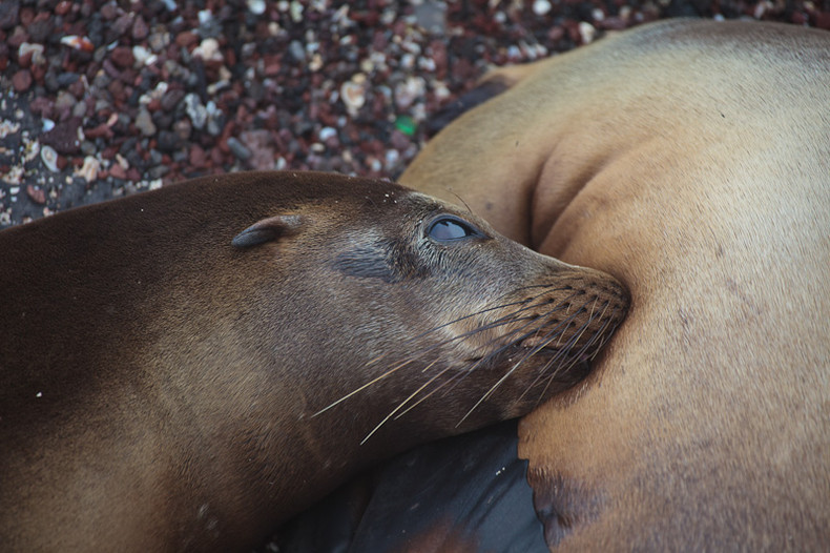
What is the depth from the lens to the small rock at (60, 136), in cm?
369.1
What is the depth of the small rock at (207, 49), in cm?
405.5
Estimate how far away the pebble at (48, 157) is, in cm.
365.2
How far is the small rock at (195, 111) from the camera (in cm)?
395.9
